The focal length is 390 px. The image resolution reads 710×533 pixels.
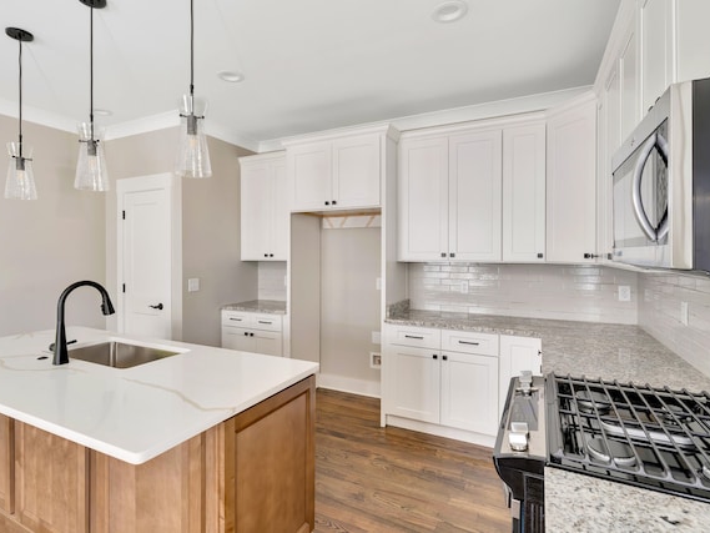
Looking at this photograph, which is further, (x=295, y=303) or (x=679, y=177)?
(x=295, y=303)

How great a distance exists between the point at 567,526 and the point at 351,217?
3.39 meters

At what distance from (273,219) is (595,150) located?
282cm

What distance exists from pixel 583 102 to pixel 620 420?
2.34 m

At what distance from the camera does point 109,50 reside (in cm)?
241

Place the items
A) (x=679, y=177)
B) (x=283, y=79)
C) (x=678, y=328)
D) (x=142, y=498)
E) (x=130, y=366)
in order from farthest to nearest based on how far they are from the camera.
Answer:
(x=283, y=79), (x=130, y=366), (x=678, y=328), (x=142, y=498), (x=679, y=177)

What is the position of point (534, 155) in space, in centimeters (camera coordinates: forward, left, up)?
(293, -134, 83)

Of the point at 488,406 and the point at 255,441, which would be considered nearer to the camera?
the point at 255,441

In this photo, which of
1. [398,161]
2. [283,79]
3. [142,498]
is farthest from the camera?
[398,161]

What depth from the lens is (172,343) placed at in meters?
2.23

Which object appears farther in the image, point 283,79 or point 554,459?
point 283,79

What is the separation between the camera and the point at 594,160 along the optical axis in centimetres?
266

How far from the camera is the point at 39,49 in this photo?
239 centimetres

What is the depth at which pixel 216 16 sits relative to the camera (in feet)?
6.85

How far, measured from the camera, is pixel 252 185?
408cm

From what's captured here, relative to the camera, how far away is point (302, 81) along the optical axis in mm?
2886

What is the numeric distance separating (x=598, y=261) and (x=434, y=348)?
127cm

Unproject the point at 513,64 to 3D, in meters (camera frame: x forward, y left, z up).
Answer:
(2.63, -1.06, 1.36)

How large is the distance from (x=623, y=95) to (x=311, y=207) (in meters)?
2.39

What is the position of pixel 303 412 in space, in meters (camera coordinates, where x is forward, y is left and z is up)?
(1.82, 0.24, -0.69)

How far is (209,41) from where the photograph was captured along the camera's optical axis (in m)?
2.33

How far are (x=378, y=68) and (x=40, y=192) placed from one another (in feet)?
10.5

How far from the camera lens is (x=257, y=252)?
13.5ft
